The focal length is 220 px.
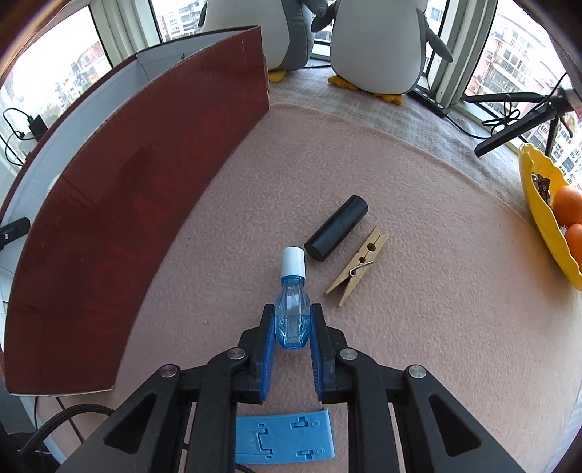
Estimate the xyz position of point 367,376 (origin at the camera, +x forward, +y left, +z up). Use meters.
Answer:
(0.064, -0.025, -0.041)

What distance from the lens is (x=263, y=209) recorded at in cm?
16.3

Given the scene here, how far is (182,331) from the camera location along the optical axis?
13.1 centimetres

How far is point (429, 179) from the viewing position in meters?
0.175

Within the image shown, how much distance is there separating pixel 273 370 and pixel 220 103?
0.621 ft

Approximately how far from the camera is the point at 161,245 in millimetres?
142

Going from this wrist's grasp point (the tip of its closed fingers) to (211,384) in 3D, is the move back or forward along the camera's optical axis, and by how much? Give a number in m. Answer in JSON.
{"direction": "back", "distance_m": 0.069}

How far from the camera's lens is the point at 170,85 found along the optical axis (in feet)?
0.285

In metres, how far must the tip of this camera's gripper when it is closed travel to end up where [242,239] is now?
0.063

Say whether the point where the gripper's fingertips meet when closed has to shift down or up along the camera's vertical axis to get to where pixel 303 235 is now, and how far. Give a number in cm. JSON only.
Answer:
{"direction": "up", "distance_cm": 4.8}

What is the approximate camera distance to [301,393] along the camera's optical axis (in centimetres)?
11.7

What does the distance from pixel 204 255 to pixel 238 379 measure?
4.00 inches

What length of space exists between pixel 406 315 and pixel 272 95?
0.274 metres

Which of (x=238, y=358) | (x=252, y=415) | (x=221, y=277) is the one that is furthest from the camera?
(x=221, y=277)

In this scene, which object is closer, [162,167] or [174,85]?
[174,85]

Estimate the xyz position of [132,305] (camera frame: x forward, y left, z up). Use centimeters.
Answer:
(12.7, 11.3, -3.7)

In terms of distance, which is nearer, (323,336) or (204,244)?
(323,336)

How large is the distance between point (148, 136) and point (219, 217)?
0.266 feet

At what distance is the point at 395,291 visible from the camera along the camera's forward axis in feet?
0.455

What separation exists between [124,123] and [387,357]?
20.0 centimetres

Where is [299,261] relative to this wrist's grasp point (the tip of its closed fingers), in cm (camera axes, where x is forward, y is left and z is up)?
(0.2, -0.3, 3.2)

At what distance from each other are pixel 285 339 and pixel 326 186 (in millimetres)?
119

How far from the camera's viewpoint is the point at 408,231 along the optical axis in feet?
0.508

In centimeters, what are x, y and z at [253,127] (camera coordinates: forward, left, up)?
(19.8, 3.8, 12.5)

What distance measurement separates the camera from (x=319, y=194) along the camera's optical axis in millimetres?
167

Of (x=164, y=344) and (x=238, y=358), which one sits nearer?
(x=238, y=358)

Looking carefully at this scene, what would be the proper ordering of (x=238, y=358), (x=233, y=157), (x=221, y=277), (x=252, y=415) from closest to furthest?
(x=238, y=358) < (x=252, y=415) < (x=221, y=277) < (x=233, y=157)
